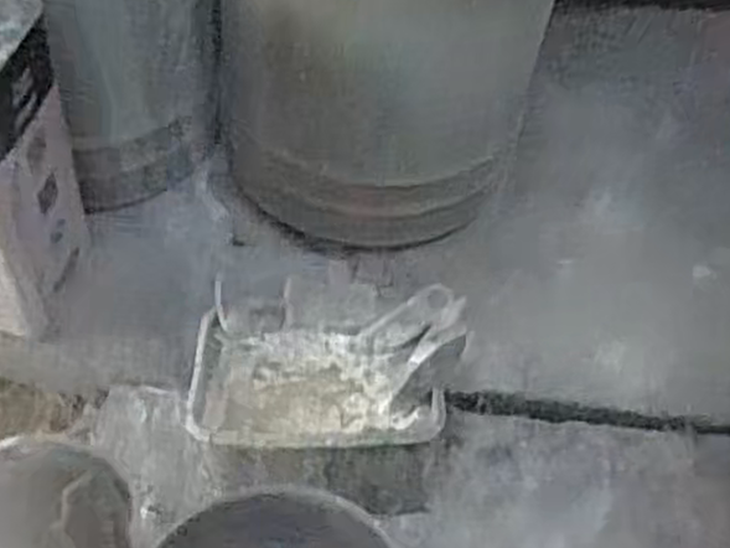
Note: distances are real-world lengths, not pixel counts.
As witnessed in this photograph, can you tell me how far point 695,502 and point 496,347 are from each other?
18.2 cm

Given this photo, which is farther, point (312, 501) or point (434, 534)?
point (434, 534)

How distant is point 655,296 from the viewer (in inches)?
29.60

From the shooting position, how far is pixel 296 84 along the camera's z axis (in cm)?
66.5

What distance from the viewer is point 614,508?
24.24 inches

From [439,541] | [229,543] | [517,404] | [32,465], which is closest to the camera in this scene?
[32,465]

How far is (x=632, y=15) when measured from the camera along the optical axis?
0.95 metres

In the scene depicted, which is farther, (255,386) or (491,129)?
(491,129)

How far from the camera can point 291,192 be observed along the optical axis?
0.73m

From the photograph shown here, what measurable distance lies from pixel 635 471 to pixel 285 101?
36.1cm

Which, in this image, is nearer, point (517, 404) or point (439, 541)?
point (439, 541)

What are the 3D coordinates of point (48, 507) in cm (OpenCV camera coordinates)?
(-14.8, 10.9, 41.4)

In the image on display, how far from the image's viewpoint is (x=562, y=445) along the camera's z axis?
0.65m

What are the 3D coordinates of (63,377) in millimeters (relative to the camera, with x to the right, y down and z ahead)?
(-239, 82, 711)

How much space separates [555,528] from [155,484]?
27.7 centimetres

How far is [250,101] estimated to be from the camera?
71.0cm

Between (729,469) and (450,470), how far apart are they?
194 mm

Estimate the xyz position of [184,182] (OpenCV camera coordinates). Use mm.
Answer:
(-160, -79, 809)

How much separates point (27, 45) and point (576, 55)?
55.1cm

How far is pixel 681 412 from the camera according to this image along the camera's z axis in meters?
0.68

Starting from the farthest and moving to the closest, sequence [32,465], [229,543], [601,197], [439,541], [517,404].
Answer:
[601,197] → [517,404] → [439,541] → [229,543] → [32,465]

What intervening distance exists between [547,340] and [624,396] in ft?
0.24

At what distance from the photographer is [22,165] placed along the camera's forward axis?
1.931ft
